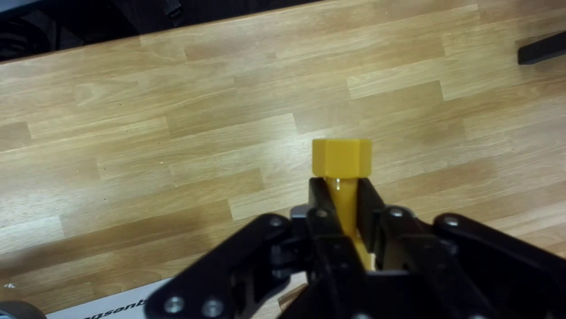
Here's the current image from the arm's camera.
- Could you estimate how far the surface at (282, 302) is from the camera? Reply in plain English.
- Close to 39.4 cm.
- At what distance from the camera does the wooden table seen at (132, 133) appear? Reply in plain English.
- I'd say 36.8 cm.
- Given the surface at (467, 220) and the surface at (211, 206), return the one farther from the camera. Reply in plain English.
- Looks like the surface at (211, 206).
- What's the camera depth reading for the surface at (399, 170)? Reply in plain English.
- 40.8 cm.
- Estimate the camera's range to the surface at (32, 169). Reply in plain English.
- Looks like 35.8 cm.
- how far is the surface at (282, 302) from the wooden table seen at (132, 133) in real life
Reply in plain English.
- 26.6 cm
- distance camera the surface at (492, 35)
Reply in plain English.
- Its depth is about 41.7 cm.
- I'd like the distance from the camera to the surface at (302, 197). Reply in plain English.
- Somewhere near 39.4 cm.
